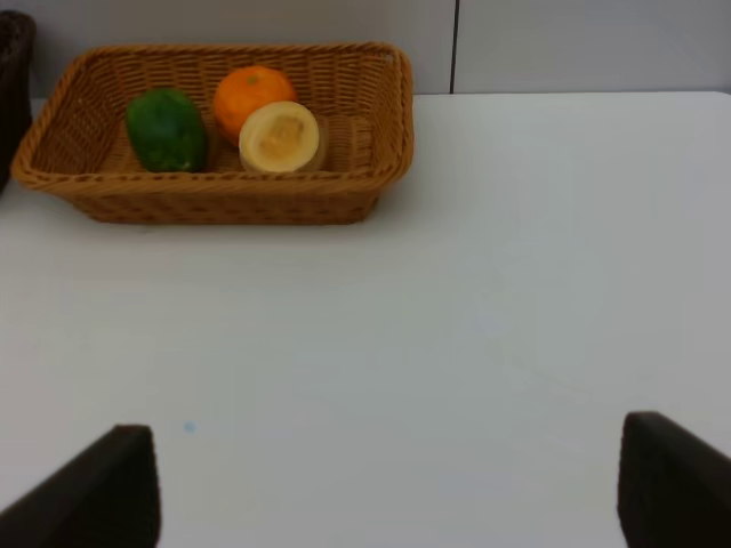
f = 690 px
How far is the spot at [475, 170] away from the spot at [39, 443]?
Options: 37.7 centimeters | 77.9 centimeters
37.7 centimeters
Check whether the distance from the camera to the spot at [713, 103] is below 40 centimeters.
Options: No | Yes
No
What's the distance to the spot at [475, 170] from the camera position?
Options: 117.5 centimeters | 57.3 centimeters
57.3 centimeters
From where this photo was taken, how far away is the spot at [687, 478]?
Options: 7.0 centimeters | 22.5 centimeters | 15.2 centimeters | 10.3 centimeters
10.3 centimeters
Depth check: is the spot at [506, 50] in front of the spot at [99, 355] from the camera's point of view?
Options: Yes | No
No
